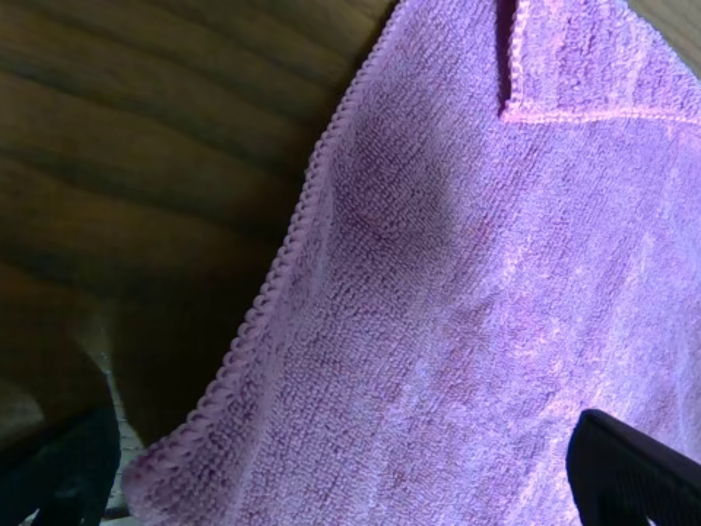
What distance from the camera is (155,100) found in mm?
96

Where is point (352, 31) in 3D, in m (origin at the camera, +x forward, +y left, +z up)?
(0.119, 0.000, 0.058)

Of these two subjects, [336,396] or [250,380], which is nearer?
[250,380]

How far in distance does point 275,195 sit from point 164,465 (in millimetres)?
62

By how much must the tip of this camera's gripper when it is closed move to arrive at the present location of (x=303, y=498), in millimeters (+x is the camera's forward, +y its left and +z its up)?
(27, 9, -27)

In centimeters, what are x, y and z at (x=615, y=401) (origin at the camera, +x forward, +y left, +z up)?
(20.7, -11.5, -6.0)

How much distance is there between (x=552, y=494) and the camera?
18.5 cm

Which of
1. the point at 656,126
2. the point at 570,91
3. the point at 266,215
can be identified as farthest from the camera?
the point at 656,126

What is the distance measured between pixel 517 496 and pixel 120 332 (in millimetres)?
150

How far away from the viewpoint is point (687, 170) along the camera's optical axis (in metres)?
0.219

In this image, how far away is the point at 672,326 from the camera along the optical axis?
230 mm

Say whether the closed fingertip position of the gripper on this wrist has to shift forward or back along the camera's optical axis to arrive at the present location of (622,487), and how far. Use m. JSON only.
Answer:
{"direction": "back", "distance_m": 0.017}

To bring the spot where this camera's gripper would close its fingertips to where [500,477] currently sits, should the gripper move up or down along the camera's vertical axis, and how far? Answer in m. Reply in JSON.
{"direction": "down", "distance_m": 0.041}

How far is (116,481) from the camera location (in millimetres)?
100

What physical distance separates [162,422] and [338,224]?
0.062 metres

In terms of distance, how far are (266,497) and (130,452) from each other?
35 millimetres

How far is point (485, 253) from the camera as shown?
15.1 centimetres

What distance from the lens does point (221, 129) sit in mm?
104

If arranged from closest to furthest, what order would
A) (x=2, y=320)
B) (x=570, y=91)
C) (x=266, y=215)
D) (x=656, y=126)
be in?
(x=2, y=320)
(x=266, y=215)
(x=570, y=91)
(x=656, y=126)

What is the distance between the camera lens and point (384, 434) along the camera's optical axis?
0.135m

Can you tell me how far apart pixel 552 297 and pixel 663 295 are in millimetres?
87

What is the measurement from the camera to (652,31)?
0.169m

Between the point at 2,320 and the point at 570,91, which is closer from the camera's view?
the point at 2,320

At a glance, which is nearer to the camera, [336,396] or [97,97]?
[97,97]

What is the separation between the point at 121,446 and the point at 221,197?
0.058 metres

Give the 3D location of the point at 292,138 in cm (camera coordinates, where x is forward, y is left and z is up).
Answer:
(11.4, 1.4, 3.0)

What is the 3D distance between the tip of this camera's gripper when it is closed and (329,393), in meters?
0.028
